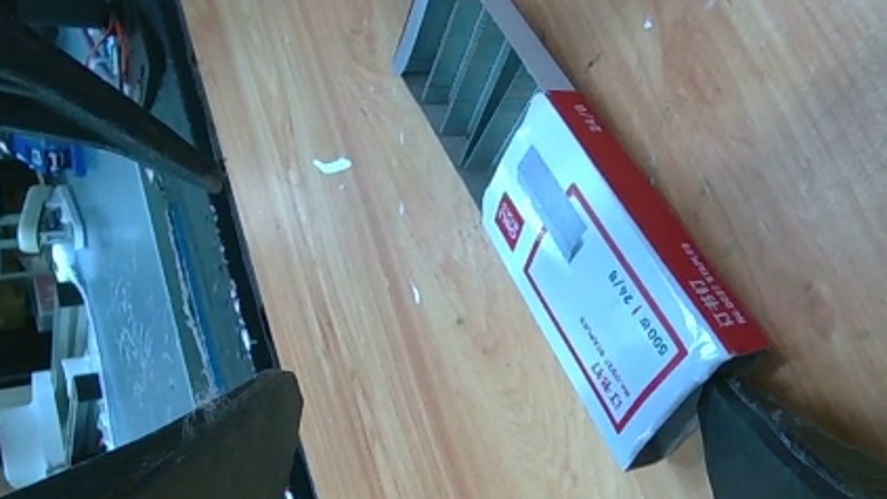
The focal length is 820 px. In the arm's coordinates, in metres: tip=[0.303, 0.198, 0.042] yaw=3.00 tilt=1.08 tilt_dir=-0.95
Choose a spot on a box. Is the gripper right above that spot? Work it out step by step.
Box: at (640, 321)
Going straight down, the gripper lands at: (589, 373)
Gap right in the picture ≈ 0.014 m
Gap up in the picture ≈ 0.013 m
Picture right, in the arm's axes = (cos(yaw), sin(yaw)) = (cos(3.00), sin(3.00)) = (-0.990, 0.141)
Picture up, in the arm's axes = (-sin(yaw), cos(yaw)) = (-0.141, -0.990)
Move = gap right * picture right + gap up * picture up = 0.014 * (-0.990, 0.141) + 0.013 * (-0.141, -0.990) = (-0.016, -0.011) m
New position = tip + move = (0.303, 0.198) + (-0.016, -0.011) = (0.287, 0.187) m
Distance to move = sqrt((-0.016)^2 + (-0.011)^2) = 0.019 m
Lined up (within 0.02 m)? 0.019 < 0.02, so yes
